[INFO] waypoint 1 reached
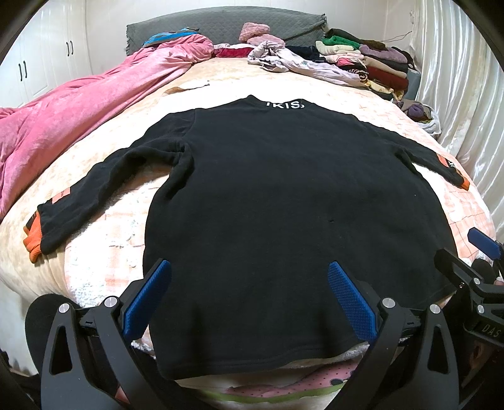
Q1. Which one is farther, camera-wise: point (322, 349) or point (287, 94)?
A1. point (287, 94)

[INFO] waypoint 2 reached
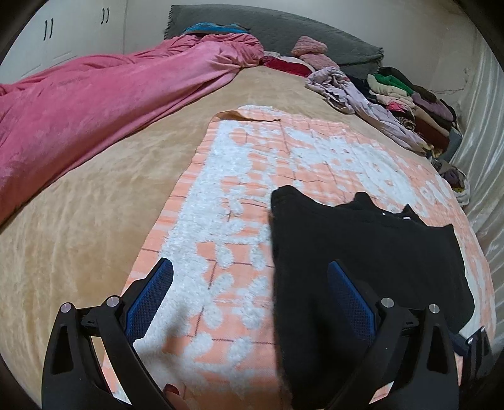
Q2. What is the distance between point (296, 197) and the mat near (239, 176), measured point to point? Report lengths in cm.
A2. 9.6 cm

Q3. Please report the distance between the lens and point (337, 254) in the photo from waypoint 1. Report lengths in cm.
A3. 16.6 cm

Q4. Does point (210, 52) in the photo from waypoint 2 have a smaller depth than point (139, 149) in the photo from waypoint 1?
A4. no

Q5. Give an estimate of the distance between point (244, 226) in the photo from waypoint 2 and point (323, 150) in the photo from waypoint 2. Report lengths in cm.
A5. 27.2 cm

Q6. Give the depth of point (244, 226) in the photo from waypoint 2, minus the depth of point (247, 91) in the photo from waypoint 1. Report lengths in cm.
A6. -28.9 cm

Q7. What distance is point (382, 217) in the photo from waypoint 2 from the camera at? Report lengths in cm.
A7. 23.9 cm

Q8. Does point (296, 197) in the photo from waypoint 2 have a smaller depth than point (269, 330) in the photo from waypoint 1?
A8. no

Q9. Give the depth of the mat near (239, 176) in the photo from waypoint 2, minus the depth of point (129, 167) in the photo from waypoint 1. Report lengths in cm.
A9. 6.3 cm

